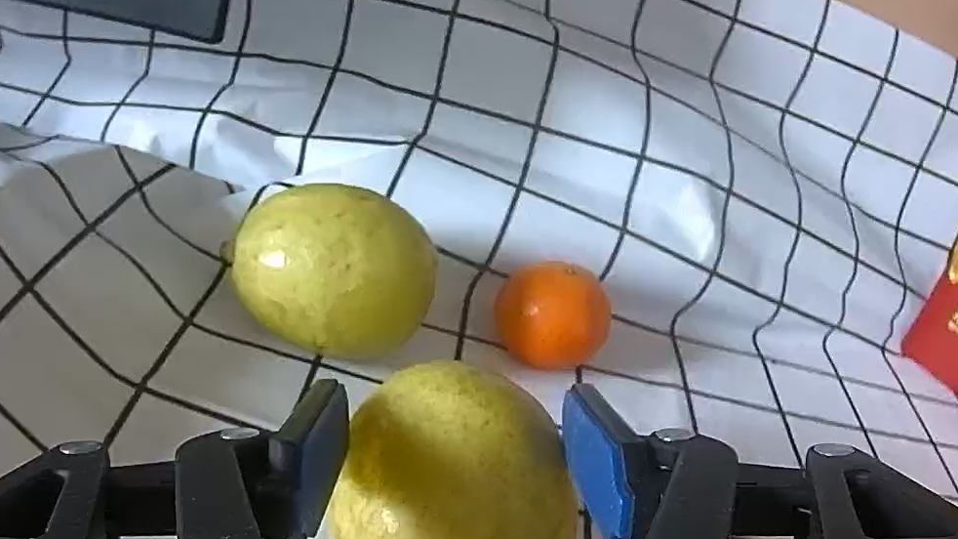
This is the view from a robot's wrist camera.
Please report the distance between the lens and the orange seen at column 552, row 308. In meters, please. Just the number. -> 0.258
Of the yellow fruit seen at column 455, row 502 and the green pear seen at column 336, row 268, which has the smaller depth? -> yellow fruit
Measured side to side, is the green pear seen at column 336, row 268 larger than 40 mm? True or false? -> True
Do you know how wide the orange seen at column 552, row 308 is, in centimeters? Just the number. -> 4.2
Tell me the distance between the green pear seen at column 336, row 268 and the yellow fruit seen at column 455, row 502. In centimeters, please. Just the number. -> 10.0
